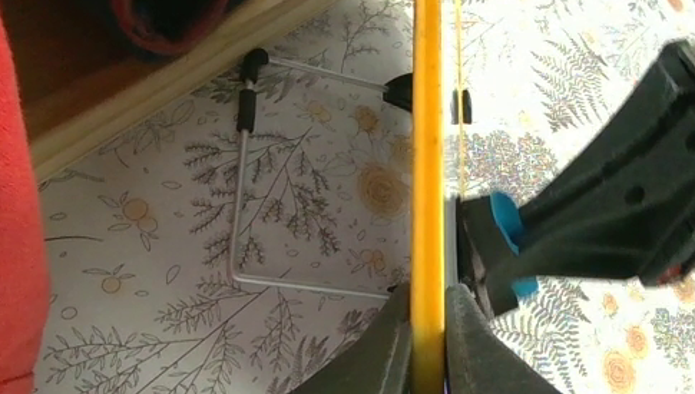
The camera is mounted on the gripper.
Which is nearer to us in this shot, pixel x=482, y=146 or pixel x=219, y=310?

pixel x=219, y=310

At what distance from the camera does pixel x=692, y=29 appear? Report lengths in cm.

78.2 cm

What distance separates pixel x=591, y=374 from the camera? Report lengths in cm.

44.1 cm

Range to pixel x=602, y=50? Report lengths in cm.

63.8 cm

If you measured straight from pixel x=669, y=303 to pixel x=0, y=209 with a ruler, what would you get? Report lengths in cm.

54.1 cm

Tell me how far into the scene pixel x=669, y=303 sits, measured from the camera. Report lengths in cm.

52.1 cm

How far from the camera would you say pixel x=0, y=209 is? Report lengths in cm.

12.3 cm

